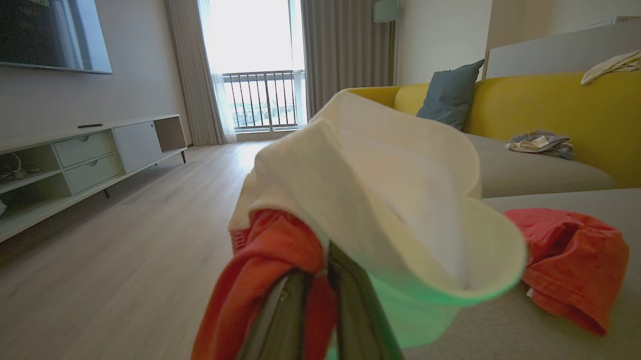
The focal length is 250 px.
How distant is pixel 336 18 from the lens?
3054 mm

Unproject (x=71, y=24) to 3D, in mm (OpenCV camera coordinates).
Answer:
(-1619, -1017, 1518)

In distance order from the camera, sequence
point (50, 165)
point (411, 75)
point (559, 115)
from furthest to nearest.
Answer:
point (411, 75), point (50, 165), point (559, 115)

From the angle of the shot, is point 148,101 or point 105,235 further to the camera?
point 148,101

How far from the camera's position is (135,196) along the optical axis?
168.1 centimetres

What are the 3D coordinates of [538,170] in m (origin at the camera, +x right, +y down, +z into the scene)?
(0.664, -0.028, 0.737)

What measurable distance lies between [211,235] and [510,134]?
4.899ft

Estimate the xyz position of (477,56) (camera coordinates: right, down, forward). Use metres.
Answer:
(1.156, -0.899, 1.777)

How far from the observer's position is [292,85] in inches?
135.45

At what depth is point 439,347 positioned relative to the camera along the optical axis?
10.08 inches

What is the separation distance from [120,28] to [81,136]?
1.391m

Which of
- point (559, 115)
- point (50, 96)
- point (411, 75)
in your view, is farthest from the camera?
point (411, 75)

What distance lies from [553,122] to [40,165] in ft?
7.563

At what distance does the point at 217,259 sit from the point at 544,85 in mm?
1518

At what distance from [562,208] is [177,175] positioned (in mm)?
2327

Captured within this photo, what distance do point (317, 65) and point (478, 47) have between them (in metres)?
1.959

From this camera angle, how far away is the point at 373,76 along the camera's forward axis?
3.292 metres

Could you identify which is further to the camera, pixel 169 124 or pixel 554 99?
pixel 169 124

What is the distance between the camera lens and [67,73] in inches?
61.43

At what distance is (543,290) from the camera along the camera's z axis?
0.262 metres

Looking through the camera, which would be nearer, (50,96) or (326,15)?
(50,96)

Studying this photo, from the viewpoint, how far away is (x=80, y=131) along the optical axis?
1.325 m

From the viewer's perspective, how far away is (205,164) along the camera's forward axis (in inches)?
93.85
